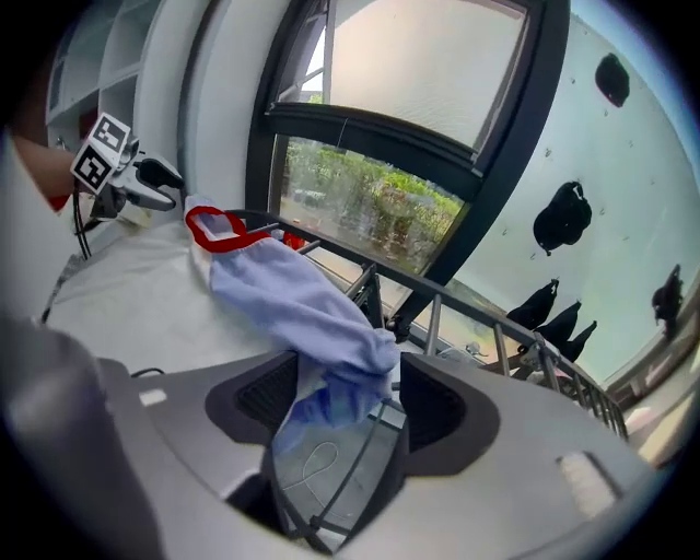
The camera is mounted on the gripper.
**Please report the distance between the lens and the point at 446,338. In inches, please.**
26 in.

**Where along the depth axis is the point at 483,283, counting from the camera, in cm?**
51 cm.

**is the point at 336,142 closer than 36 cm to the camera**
No.

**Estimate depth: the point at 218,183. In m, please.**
0.54 m.

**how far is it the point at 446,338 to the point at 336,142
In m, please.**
0.91 m.

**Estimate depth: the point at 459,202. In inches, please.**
18 in.

